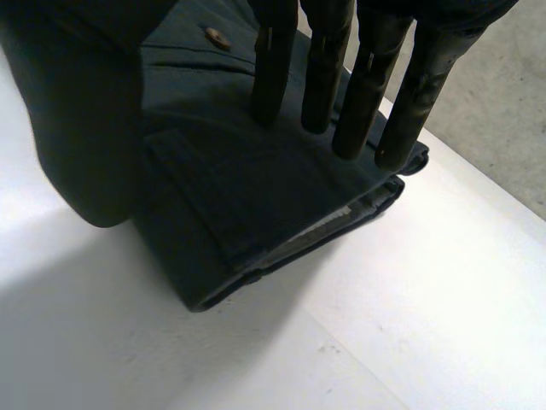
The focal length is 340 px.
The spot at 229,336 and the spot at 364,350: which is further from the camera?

The spot at 364,350

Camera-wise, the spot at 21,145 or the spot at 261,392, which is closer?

The spot at 261,392

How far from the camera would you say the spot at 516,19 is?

49 cm

